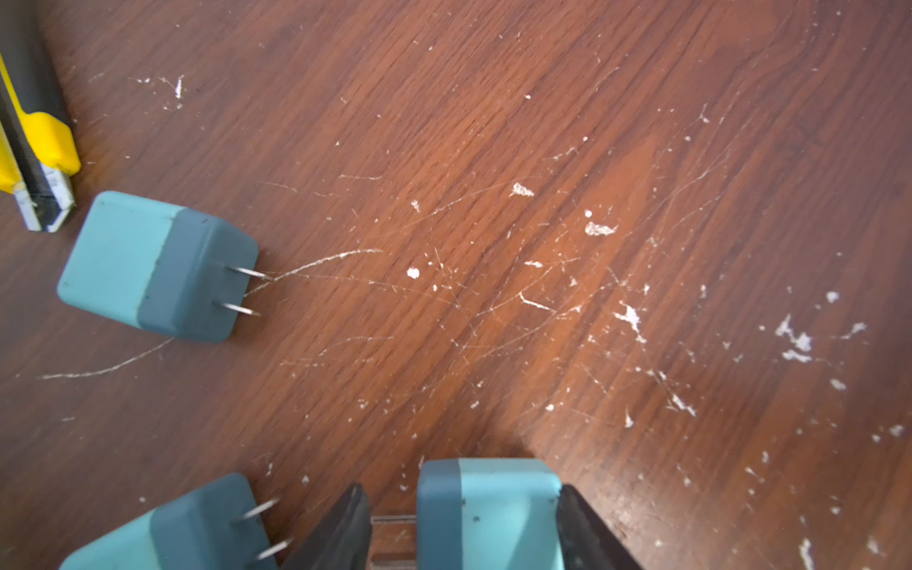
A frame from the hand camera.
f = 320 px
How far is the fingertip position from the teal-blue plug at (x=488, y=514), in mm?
10 millimetres
